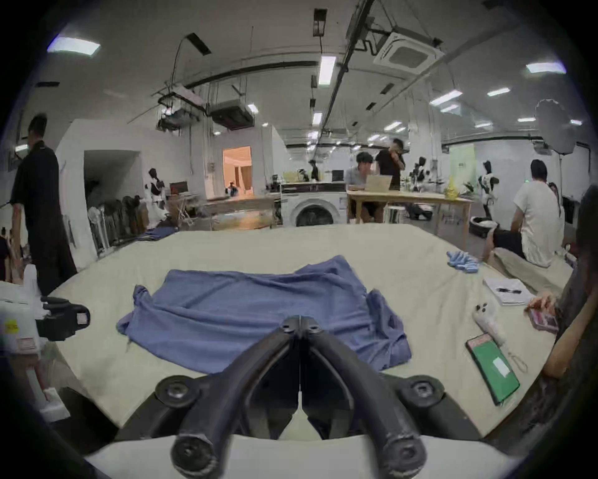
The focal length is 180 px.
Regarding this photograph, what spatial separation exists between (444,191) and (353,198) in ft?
3.927

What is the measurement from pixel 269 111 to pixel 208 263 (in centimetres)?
712.7

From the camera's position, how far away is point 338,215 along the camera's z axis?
1558mm

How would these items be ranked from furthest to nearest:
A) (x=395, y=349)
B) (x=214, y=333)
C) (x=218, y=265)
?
(x=218, y=265) → (x=214, y=333) → (x=395, y=349)

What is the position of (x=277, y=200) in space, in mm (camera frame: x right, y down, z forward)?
(-197, -361, 1604)

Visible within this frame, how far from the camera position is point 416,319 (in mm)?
305

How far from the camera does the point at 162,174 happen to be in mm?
4093

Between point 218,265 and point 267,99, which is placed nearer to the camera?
point 218,265

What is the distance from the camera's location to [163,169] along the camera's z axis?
4.087m

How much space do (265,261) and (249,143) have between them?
250.21 inches

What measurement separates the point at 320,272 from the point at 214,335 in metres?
0.291

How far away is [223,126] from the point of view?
4954 millimetres

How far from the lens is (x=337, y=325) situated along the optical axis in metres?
0.307

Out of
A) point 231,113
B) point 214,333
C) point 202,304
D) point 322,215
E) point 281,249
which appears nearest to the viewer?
point 214,333

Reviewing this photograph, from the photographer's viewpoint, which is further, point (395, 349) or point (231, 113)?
point (231, 113)

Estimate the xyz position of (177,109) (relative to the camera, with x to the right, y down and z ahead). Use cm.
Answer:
(-364.6, -389.0, 351.4)

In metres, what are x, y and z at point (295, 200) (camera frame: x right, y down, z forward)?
(-0.034, -0.346, 1.516)

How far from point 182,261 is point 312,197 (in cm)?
115.1

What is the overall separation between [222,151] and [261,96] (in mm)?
2712

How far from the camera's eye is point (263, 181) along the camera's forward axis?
20.062 ft

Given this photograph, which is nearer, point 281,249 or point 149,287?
point 149,287

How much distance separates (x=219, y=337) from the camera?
0.289m

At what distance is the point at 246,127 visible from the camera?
17.875 feet
